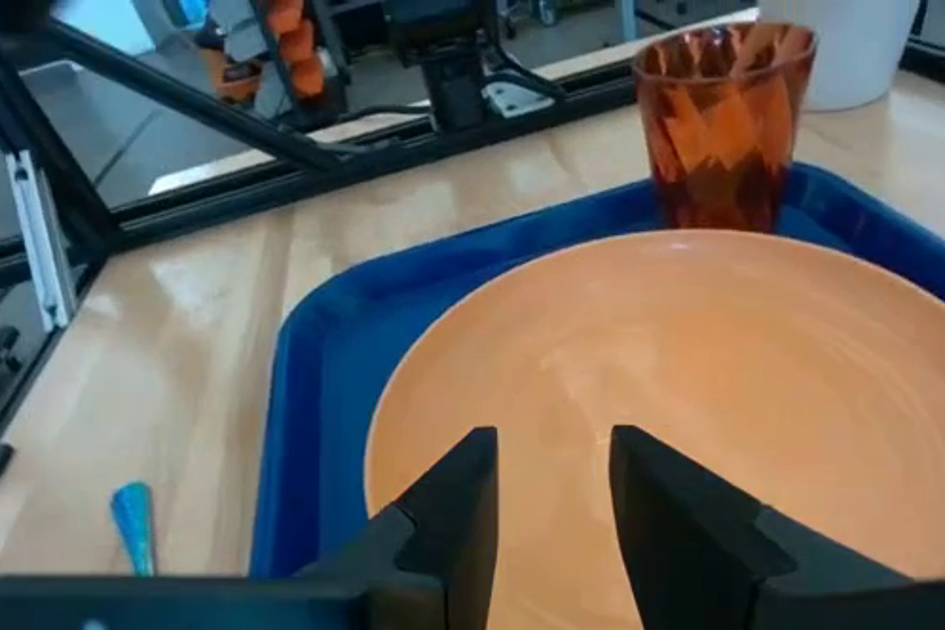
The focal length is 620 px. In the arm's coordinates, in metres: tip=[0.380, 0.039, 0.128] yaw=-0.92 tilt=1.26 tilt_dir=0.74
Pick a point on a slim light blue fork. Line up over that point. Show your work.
Slim light blue fork: at (133, 526)
Where the gripper would land: below the image
Offset right in the image ≈ -0.228 m
Offset up in the image ≈ 0.105 m
Image right, in the arm's axes = (cos(yaw), sin(yaw)) = (cos(-0.92), sin(-0.92)) = (0.606, -0.796)
Image up, in the arm's axes = (-sin(yaw), cos(yaw)) = (0.796, 0.606)
Move = offset right × image right + offset up × image up = -0.228 × (0.606, -0.796) + 0.105 × (0.796, 0.606) = (-0.055, 0.245) m
New position = tip + move = (0.380, 0.039) + (-0.055, 0.245) = (0.325, 0.284) m
Length of the move = √((-0.055)² + 0.245²) = 0.251 m
Lined up already (within 0.02 m)? 0.251 ≥ 0.02, so no
